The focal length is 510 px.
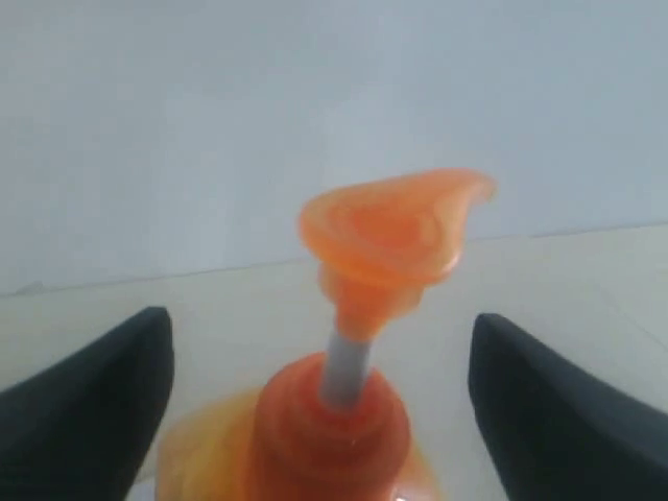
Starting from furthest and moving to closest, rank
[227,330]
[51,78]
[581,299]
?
[581,299], [227,330], [51,78]

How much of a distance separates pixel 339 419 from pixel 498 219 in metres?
0.575

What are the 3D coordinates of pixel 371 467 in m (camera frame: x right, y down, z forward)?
(0.009, 0.054, 0.116)

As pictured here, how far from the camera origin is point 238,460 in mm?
129

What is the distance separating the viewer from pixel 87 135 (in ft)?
1.318

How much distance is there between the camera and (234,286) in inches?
20.03

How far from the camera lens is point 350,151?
0.503 meters

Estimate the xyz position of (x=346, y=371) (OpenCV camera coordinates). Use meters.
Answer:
(0.003, 0.032, 0.115)

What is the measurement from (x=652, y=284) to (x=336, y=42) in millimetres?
472

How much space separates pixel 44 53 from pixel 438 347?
394mm

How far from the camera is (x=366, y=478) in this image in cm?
11.6

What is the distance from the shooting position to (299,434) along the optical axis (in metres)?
0.115

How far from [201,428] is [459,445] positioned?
11.99 inches

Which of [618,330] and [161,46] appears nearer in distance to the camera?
[161,46]

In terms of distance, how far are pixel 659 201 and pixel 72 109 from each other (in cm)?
76.1

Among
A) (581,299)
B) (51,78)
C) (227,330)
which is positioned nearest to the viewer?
(51,78)

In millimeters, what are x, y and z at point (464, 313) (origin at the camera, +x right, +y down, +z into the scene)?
(134, 88, 522)

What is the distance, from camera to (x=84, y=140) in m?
0.403

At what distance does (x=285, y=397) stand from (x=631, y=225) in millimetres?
749

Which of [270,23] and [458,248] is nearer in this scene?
[270,23]

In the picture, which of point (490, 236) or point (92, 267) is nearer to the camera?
point (92, 267)

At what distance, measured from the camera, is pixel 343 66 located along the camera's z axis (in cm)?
44.7

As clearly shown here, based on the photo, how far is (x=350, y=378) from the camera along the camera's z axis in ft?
0.378
